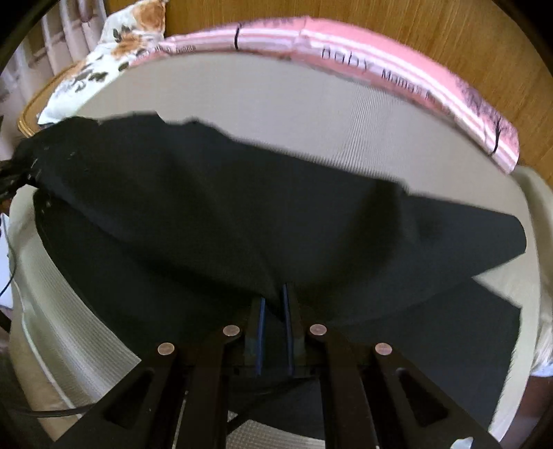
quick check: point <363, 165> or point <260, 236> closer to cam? Point <260, 236> sits closer.
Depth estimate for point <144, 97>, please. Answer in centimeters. Around 27.5 cm.
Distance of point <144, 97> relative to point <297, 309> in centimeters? approx 41.8 cm
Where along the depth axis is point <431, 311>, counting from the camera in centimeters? 13.2 cm, roughly.
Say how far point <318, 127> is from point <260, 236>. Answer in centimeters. approx 16.6 cm
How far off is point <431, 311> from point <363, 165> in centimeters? I get 15.6 cm.
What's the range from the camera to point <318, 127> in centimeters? Roughly 22.6 cm from the viewpoint.
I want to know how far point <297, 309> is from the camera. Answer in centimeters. Roughly 9.1 cm from the viewpoint.
